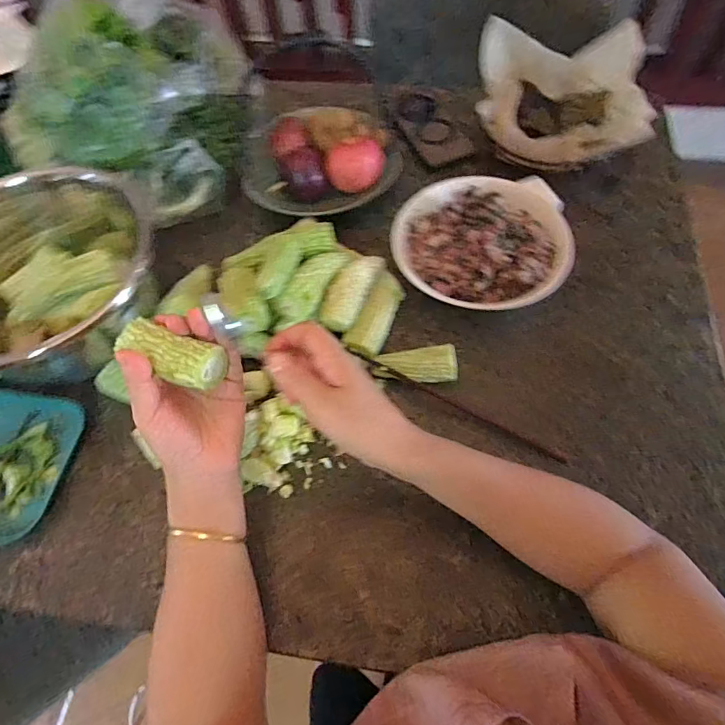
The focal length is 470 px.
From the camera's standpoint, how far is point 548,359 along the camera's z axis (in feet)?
1.629

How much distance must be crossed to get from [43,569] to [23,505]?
6.7 centimetres

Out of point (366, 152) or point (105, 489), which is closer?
point (105, 489)

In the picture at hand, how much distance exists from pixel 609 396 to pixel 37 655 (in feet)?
2.840

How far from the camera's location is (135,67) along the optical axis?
0.528 metres

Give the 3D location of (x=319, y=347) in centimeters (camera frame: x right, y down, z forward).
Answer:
(-3.2, -1.1, 35.3)

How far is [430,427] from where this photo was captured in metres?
0.471

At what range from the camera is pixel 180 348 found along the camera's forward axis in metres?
0.358

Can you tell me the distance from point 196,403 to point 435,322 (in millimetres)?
276

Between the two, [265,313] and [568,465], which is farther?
[265,313]

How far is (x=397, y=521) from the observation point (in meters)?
0.428

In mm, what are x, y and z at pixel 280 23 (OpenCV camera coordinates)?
(-240, -996, 1424)

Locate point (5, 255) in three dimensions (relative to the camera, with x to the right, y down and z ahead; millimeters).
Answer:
(-420, -125, 565)

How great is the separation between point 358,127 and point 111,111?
11.14 inches

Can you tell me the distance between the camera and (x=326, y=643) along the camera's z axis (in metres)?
0.380

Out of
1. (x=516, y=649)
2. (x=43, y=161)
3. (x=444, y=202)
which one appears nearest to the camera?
(x=516, y=649)

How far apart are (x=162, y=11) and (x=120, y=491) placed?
56.9 centimetres

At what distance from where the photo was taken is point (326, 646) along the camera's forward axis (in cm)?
37.9

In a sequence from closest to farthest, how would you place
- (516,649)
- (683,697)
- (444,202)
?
1. (683,697)
2. (516,649)
3. (444,202)

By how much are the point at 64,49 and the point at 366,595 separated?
63.3 cm

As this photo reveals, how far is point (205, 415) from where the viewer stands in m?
0.389

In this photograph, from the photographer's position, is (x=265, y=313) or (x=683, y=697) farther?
(x=265, y=313)

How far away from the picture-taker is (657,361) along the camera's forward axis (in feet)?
1.590
